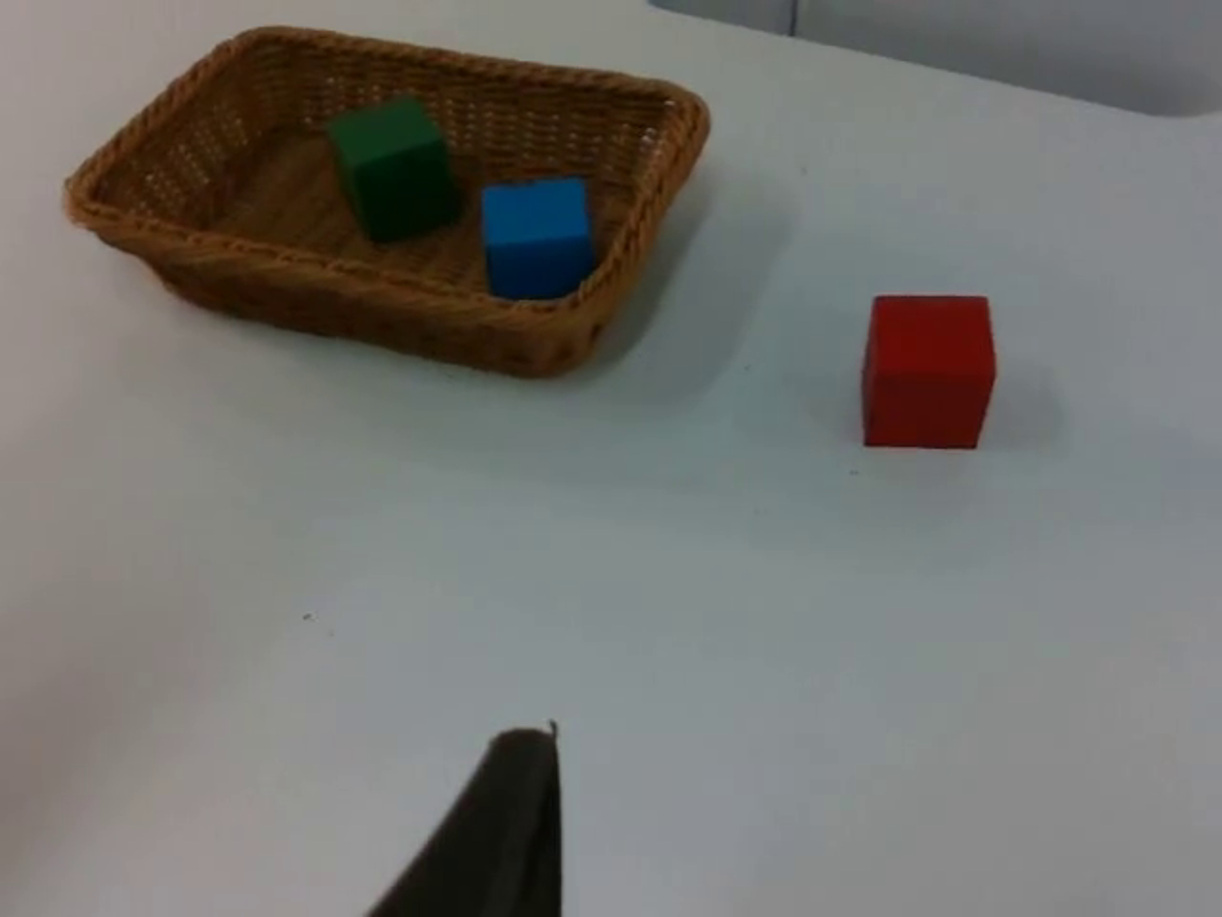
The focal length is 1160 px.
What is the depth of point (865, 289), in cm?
59.6
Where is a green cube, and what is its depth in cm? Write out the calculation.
Location: (392, 161)
Endpoints: (376, 106), (413, 234)
Size in the image = sqrt((413 - 376)^2 + (234 - 106)^2) = 133 px
Actual size ≈ 6.8 cm
Distance = focal length * actual size / size in the image = 1160 * 6.8 / 133 = 59.3 cm
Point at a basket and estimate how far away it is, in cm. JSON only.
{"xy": [218, 186], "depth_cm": 65.7}
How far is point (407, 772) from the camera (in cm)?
43.4
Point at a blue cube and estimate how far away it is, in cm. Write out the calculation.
Location: (537, 220)
Endpoints: (486, 246), (590, 234)
Size in the image = sqrt((590 - 486)^2 + (246 - 234)^2) = 105 px
Actual size ≈ 4.8 cm
Distance = focal length * actual size / size in the image = 1160 * 4.8 / 105 = 53.0 cm
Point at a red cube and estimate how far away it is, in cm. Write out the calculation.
Location: (930, 358)
Endpoints: (929, 297), (929, 447)
Size in the image = 447 - 297 = 150 px
Actual size ≈ 6.6 cm
Distance = focal length * actual size / size in the image = 1160 * 6.6 / 150 = 51.0 cm
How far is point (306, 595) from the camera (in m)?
0.49
